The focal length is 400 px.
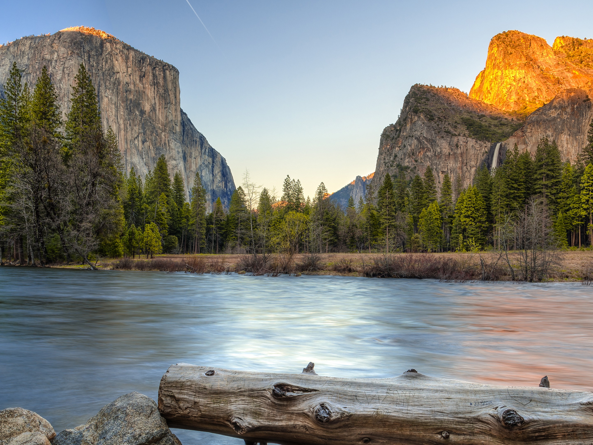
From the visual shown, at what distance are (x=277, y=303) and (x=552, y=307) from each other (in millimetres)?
10625

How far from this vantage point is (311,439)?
3.03 meters

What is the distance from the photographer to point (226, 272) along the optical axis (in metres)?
34.5

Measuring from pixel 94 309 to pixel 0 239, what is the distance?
32728 millimetres

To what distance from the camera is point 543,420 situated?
260 cm

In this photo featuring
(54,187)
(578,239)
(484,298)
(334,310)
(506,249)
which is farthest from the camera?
(578,239)

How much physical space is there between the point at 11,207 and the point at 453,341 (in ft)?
132

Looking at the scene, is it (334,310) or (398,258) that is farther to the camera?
(398,258)

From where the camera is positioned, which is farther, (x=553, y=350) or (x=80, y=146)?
(x=80, y=146)

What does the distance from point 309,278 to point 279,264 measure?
10.1 feet

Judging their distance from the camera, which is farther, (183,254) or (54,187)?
(183,254)

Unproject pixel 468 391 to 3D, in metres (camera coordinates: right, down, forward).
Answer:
(1.20, 1.18, 2.84)

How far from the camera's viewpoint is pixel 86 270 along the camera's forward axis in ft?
117

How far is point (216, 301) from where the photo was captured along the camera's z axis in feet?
59.6

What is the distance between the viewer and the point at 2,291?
727 inches

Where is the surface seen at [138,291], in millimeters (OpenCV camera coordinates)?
(-8197, 3600, 20856)

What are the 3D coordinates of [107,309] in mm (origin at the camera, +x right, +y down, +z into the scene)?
(-6769, 3125, 14373)

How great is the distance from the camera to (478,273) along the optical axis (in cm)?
2692

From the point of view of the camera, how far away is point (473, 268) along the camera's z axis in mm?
27560

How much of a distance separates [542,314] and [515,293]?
6828mm

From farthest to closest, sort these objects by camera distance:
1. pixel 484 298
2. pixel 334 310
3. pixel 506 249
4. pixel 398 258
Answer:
1. pixel 398 258
2. pixel 506 249
3. pixel 484 298
4. pixel 334 310

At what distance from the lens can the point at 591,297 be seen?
1779cm

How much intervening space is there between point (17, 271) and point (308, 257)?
23.3 m
